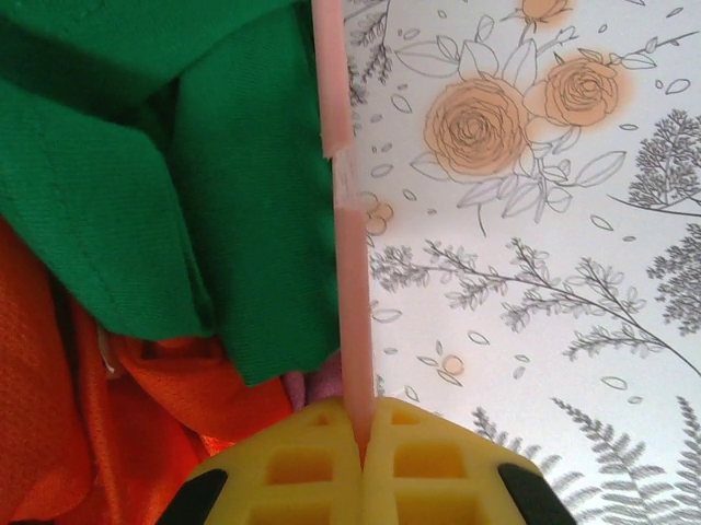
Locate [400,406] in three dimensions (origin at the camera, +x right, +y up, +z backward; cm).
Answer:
(0.9, -2.9, -8.5)

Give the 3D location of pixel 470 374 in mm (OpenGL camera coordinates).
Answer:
(45, -43, -164)

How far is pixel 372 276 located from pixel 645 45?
5.30 inches

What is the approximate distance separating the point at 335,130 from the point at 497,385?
0.122m

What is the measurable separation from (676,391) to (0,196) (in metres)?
0.204

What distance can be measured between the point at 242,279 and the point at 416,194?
0.095 meters

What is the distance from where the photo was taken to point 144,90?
9.2 centimetres

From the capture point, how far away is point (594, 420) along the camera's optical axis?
157mm

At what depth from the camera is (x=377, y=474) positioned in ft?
0.205

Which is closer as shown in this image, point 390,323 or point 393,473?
point 393,473

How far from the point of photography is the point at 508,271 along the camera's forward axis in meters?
0.163

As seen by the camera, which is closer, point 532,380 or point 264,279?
point 264,279

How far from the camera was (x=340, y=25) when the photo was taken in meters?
0.085

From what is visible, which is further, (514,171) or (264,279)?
(514,171)

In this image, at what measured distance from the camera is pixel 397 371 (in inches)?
6.61

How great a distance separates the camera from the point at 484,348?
0.537ft

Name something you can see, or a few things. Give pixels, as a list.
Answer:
- t-shirts (131, 197)

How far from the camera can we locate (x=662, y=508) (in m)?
0.153
